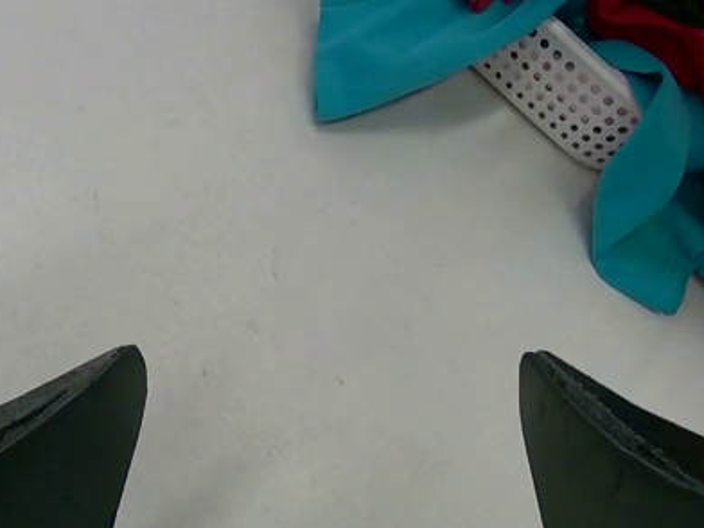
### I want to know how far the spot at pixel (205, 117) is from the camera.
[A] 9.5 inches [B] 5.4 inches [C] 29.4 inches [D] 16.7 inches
D

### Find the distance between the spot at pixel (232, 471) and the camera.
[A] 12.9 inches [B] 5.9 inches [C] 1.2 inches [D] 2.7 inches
A

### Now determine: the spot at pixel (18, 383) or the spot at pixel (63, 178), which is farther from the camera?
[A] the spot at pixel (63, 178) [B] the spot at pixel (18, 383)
A

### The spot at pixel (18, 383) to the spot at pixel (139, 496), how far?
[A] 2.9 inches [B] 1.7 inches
A

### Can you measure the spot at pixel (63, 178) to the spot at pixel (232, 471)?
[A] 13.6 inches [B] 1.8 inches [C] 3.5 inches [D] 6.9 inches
D

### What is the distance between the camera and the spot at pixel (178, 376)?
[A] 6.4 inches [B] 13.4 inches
B

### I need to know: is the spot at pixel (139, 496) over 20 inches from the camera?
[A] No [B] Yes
A

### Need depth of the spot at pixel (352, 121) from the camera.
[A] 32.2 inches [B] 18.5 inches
B

